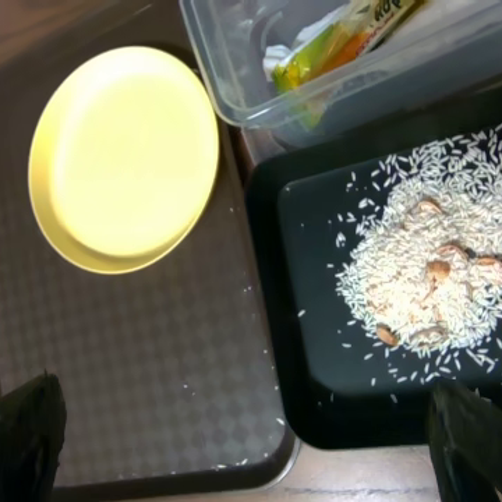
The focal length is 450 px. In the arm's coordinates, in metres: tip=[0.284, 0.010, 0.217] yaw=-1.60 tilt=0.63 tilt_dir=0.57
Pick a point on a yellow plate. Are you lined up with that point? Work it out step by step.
Yellow plate: pixel (124, 148)
Where the gripper would land if it went straight down: (370, 328)
Error right in the image ≈ -0.198 m
Error up in the image ≈ 0.142 m
Image right, in the arm's axes = (cos(yaw), sin(yaw)) = (cos(-1.60), sin(-1.60)) = (-0.029, -1.000)
Image up, in the arm's axes = (-sin(yaw), cos(yaw)) = (1.000, -0.029)
Move = error right × image right + error up × image up = -0.198 × (-0.029, -1.000) + 0.142 × (1.000, -0.029) = (0.148, 0.194) m
Target = tip + move = (0.284, 0.010) + (0.148, 0.194) = (0.432, 0.204) m
Length of the move = √(0.148² + 0.194²) = 0.244 m
Lined up (within 0.02 m)? 0.244 ≥ 0.02, so no
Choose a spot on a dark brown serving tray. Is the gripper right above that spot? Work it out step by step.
Dark brown serving tray: pixel (149, 336)
Where the gripper would land if it went straight down: (370, 328)
Error right in the image ≈ -0.172 m
Error up in the image ≈ -0.014 m
Image right, in the arm's axes = (cos(yaw), sin(yaw)) = (cos(-1.60), sin(-1.60)) = (-0.029, -1.000)
Image up, in the arm's axes = (-sin(yaw), cos(yaw)) = (1.000, -0.029)
Move = error right × image right + error up × image up = -0.172 × (-0.029, -1.000) + (-0.014) × (1.000, -0.029) = (-0.009, 0.172) m
Target = tip + move = (0.284, 0.010) + (-0.009, 0.172) = (0.275, 0.182) m
Length of the move = √((-0.009)² + 0.172²) = 0.172 m
Lined up (within 0.02 m)? 0.172 ≥ 0.02, so no
